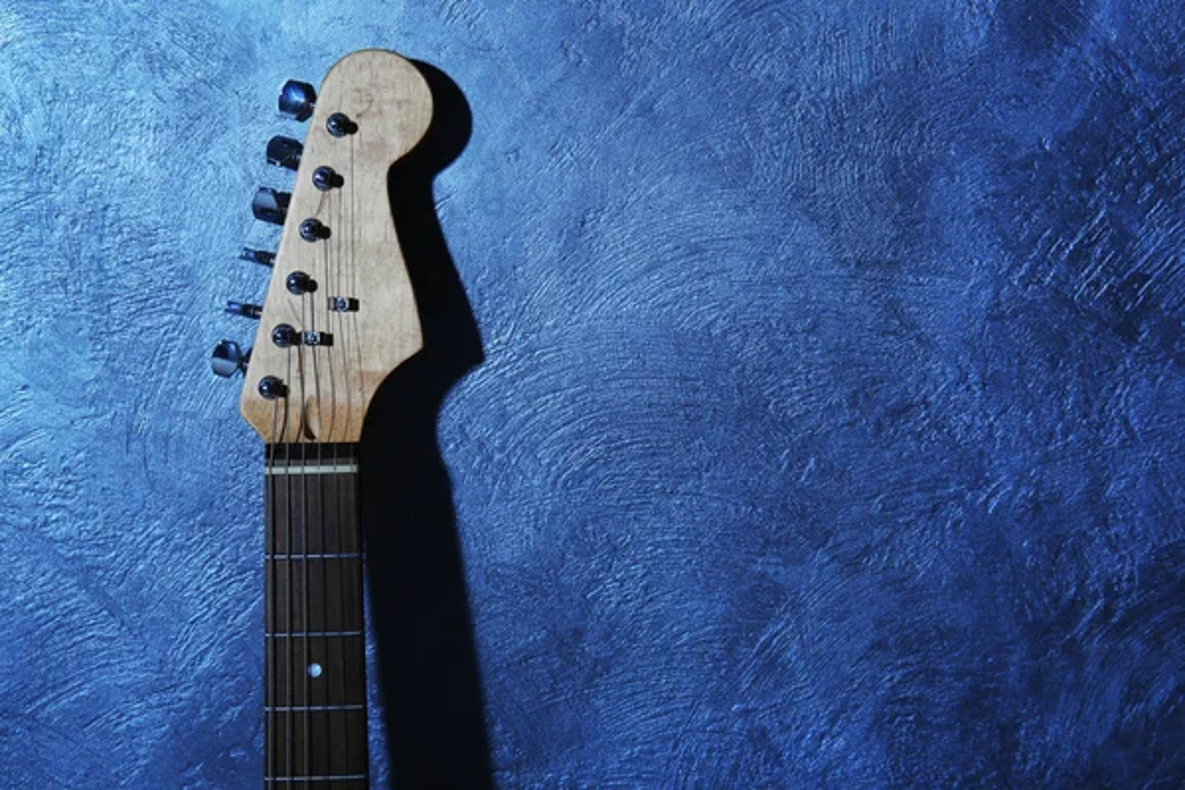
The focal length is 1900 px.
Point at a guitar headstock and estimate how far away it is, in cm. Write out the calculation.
Position in the image: (334, 255)
Endpoints: (303, 441), (370, 50)
Apparent size = √((370 - 303)² + (441 - 50)²) = 397 px
True size ≈ 17.4 cm
Distance from the camera = focal length × true size / apparent size = 1900 × 17.4 / 397 = 83.3 cm
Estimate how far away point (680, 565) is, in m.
0.89
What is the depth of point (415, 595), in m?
0.90
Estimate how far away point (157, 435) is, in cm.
89.0
